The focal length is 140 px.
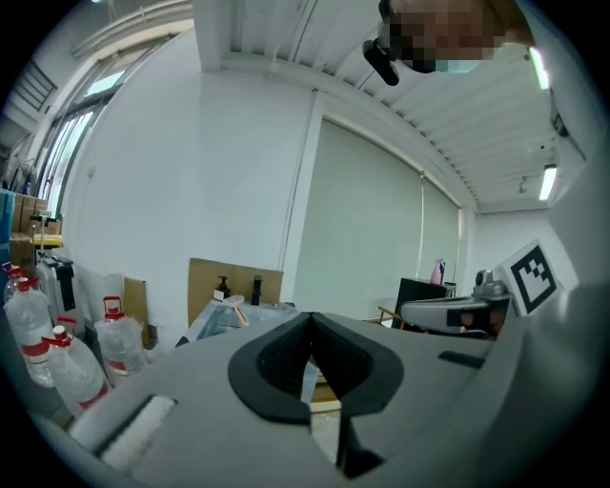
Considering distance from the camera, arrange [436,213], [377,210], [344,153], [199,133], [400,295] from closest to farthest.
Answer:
[199,133] < [400,295] < [344,153] < [377,210] < [436,213]

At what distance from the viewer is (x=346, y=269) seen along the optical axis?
1278 millimetres

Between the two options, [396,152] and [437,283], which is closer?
[437,283]

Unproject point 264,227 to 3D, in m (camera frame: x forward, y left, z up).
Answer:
(0.912, 0.274, 0.103)

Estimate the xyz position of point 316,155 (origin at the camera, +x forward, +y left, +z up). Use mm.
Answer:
(1180, -93, 789)

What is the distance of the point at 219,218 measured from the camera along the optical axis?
82.1 cm

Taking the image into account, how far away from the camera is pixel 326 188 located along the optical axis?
1.208 m

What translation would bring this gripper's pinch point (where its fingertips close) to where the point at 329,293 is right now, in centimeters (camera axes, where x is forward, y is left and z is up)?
(111.3, -19.3, -39.0)

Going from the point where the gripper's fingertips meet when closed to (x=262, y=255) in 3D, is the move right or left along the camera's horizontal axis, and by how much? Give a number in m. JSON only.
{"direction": "left", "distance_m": 0.293}

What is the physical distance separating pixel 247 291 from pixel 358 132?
187.2 cm

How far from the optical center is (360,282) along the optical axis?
1336 mm

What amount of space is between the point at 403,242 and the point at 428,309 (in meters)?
1.759

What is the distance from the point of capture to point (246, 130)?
857mm

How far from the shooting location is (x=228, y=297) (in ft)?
2.403

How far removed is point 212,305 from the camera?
0.636 m

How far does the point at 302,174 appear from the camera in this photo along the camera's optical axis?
970mm

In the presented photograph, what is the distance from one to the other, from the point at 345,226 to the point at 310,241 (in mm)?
368

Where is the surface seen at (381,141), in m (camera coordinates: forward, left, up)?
(1.410, -0.907, 1.230)

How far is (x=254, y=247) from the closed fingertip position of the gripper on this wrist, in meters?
0.854

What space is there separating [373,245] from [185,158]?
1.747 m

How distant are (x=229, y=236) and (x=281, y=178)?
527mm

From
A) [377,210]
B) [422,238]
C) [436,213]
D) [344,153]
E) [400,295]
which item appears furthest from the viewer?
[436,213]

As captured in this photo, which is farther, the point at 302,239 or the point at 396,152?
the point at 396,152

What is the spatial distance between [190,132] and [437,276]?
6.939 ft

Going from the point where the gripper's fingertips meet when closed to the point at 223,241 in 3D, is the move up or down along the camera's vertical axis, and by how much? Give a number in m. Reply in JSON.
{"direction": "up", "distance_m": 0.062}

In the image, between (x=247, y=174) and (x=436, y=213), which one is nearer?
(x=247, y=174)

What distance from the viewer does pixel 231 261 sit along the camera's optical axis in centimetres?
84.3
